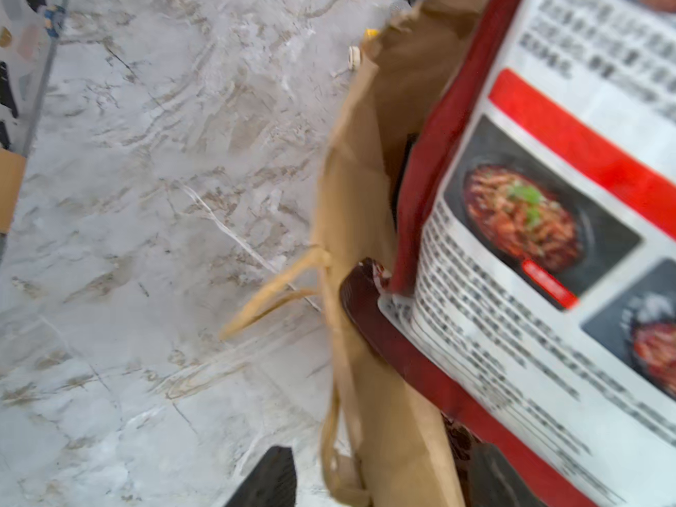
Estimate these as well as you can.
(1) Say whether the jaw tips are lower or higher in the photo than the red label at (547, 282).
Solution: lower
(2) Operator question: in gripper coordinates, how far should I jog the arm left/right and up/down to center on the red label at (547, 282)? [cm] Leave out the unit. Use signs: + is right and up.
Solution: (3.9, 4.7)
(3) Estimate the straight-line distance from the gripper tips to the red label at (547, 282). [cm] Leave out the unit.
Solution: 6.2
